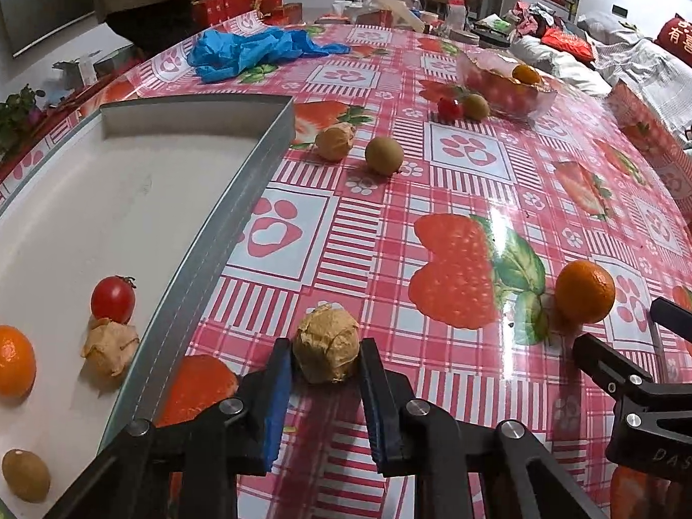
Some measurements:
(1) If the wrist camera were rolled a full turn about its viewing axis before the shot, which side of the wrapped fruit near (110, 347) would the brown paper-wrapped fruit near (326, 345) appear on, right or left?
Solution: right
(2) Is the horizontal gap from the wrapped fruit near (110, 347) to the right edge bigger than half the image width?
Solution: yes
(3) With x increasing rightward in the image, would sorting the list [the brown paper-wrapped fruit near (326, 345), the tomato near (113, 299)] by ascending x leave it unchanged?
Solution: no
